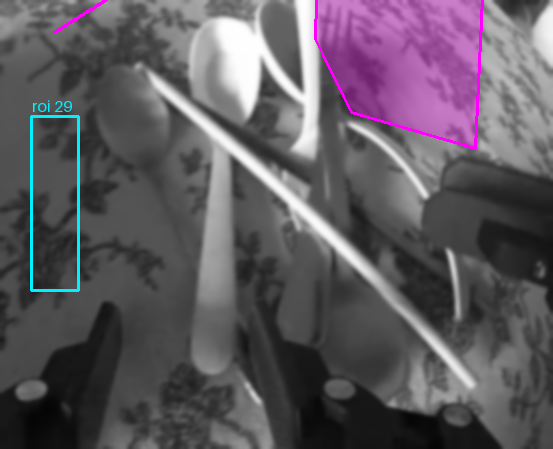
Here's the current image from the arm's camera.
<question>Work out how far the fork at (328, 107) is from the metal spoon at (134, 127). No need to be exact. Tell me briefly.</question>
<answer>About 85 mm, straight-line.</answer>
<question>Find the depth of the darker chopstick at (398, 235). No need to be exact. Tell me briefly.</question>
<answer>Somewhere near 169 mm.</answer>
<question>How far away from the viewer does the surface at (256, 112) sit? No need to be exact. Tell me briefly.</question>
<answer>183 mm, roughly.</answer>
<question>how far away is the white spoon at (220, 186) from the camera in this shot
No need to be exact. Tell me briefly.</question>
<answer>Somewhere near 151 mm.</answer>
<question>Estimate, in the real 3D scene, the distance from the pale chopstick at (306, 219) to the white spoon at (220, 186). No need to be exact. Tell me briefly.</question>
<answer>Just about 34 mm.</answer>
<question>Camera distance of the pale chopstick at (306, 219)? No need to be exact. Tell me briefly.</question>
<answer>Looks like 149 mm.</answer>
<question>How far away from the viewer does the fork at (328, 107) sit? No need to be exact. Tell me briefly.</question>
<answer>175 mm, roughly.</answer>
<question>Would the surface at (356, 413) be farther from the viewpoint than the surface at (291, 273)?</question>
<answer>Nope.</answer>
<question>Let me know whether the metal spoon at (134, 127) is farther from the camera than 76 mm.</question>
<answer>Yep.</answer>
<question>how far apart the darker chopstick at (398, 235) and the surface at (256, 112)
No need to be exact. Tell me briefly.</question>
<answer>84 mm or so.</answer>
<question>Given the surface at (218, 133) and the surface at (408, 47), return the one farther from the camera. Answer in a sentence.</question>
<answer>The surface at (408, 47) is the more distant one.</answer>
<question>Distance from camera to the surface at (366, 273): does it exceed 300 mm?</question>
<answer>Nope.</answer>
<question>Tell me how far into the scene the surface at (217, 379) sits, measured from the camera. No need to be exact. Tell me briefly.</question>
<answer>Looks like 126 mm.</answer>
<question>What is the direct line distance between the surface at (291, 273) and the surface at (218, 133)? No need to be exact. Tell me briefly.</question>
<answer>Approximately 60 mm.</answer>
